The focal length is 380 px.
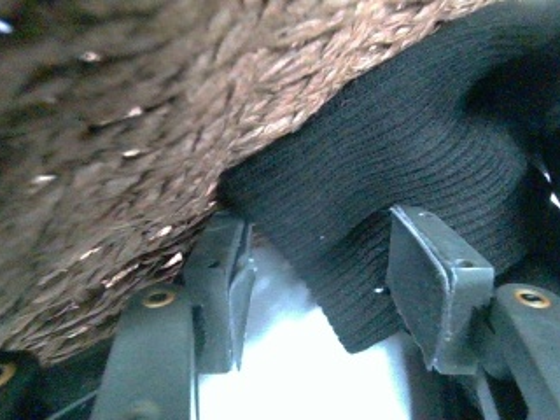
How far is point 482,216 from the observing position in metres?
0.10

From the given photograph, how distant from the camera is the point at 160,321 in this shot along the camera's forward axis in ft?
0.20

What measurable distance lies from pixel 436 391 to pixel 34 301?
10.3 cm

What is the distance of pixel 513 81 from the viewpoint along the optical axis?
0.10 metres

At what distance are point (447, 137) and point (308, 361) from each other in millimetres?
77

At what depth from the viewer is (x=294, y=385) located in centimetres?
11.5

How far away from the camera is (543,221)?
0.355 feet

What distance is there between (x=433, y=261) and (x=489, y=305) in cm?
1.2

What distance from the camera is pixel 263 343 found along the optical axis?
0.390ft

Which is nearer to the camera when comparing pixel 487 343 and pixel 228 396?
pixel 487 343

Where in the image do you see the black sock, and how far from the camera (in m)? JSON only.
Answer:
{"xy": [403, 158], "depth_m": 0.093}

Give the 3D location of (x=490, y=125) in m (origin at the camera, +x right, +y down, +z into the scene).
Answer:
(0.057, -0.023, 0.102)

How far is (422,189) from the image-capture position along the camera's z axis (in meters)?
0.10

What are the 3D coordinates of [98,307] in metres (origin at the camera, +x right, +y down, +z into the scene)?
(-0.043, 0.023, 0.089)

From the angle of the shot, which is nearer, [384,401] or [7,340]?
[7,340]

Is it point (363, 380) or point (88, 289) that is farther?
point (363, 380)

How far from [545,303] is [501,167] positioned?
4.9 cm

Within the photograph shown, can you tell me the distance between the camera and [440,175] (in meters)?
0.10
